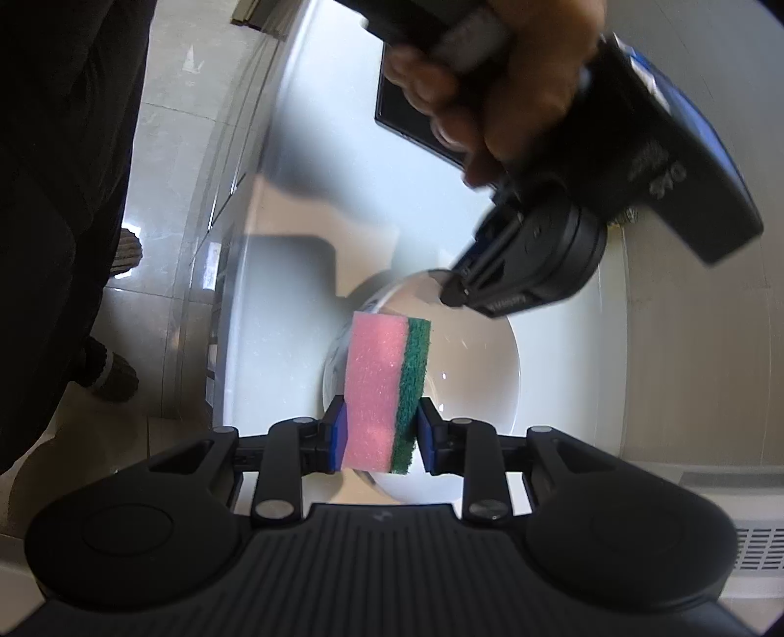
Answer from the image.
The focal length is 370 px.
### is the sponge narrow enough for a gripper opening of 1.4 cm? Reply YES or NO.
NO.

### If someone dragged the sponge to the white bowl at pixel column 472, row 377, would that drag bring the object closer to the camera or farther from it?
Farther.

